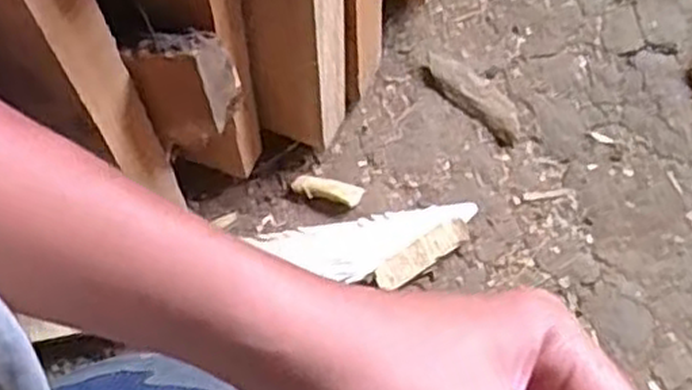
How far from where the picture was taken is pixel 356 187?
21.64 inches

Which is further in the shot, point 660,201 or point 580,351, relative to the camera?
point 660,201

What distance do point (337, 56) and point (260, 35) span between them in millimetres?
56

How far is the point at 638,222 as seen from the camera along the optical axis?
54.5 centimetres

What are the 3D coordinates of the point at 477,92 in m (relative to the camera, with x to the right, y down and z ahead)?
(0.090, -0.070, 0.570)

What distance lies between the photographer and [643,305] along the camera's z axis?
525 mm

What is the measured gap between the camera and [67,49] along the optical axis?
339 mm

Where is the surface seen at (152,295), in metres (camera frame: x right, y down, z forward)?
(-0.059, 0.031, 0.251)

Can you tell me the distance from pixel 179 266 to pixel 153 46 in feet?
0.539

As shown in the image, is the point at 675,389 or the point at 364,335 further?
the point at 675,389

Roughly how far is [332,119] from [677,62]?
238mm

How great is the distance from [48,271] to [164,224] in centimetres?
4.2

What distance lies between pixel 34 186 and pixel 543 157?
38.0cm

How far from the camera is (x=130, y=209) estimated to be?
0.839ft

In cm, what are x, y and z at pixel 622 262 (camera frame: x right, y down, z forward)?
(17.6, 4.3, 53.6)

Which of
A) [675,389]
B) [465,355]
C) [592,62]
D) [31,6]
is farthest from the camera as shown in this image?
[592,62]

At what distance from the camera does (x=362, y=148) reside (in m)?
0.565

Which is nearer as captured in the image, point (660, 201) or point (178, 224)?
point (178, 224)

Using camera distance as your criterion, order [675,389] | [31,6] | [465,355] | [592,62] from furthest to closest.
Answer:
[592,62], [675,389], [31,6], [465,355]

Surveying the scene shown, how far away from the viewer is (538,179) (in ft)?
1.817

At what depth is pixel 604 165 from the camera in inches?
21.89

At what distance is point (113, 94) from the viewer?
38.3cm

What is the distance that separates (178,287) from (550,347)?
0.381 ft
